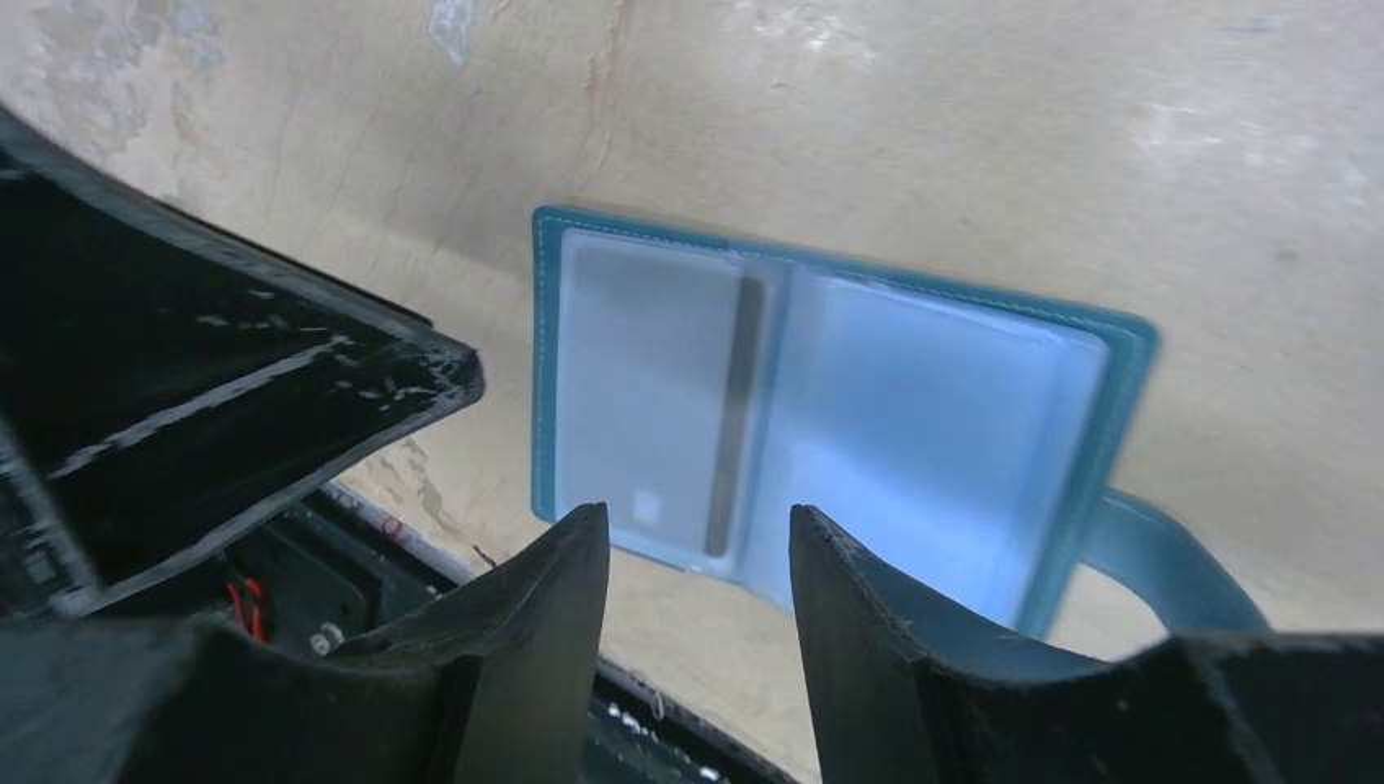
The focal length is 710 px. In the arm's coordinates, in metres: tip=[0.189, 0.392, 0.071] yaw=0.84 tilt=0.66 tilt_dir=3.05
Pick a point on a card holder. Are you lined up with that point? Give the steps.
Card holder: pixel (766, 376)
Going straight down, the gripper lands at: (775, 450)
Offset right in the image ≈ -0.002 m
Offset up in the image ≈ 0.021 m
Image right, in the arm's axes = (cos(yaw), sin(yaw)) = (cos(0.84), sin(0.84)) = (0.667, 0.745)
Image up, in the arm's axes = (-sin(yaw), cos(yaw)) = (-0.745, 0.667)
Move = offset right × image right + offset up × image up = -0.002 × (0.667, 0.745) + 0.021 × (-0.745, 0.667) = (-0.017, 0.013) m
Goal = tip + move = (0.189, 0.392) + (-0.017, 0.013) = (0.172, 0.405) m
Distance to move = √((-0.017)² + 0.013²) = 0.021 m
Lined up (within 0.02 m)? 0.021 ≥ 0.02, so no
